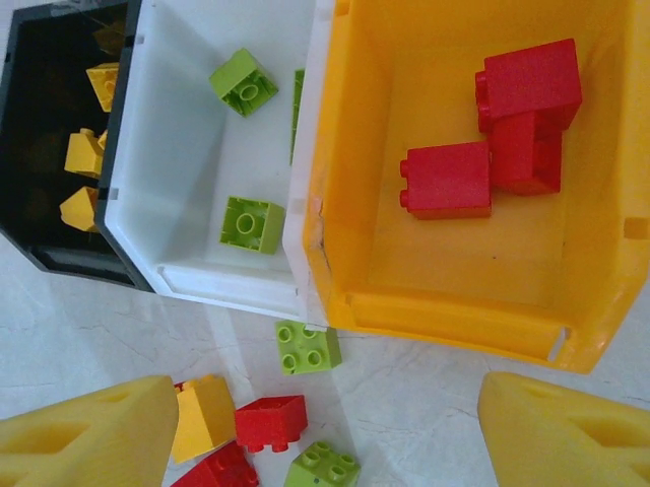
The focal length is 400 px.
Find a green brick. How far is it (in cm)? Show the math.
Location: (308, 350)
Edge pixels: (279, 349), (337, 341)
Size in pixels = sqrt((337 - 279)^2 + (349 - 341)^2) = 59 px
Physical size ≈ 3.5 cm
Distance = focal length * physical size / size in pixels = 400 * 3.5 / 59 = 23.7 cm
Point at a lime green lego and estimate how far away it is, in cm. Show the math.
Location: (242, 83)
Edge pixels: (225, 64), (261, 105)
Size in pixels = sqrt((261 - 225)^2 + (105 - 64)^2) = 55 px
Physical size ≈ 3.5 cm
Distance = focal length * physical size / size in pixels = 400 * 3.5 / 55 = 25.5 cm
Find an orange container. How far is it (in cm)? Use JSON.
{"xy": [535, 283], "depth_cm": 20.4}
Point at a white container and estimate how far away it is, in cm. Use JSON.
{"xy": [188, 154], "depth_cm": 25.9}
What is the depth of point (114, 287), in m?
0.32
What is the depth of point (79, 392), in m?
0.32
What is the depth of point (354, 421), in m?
0.23
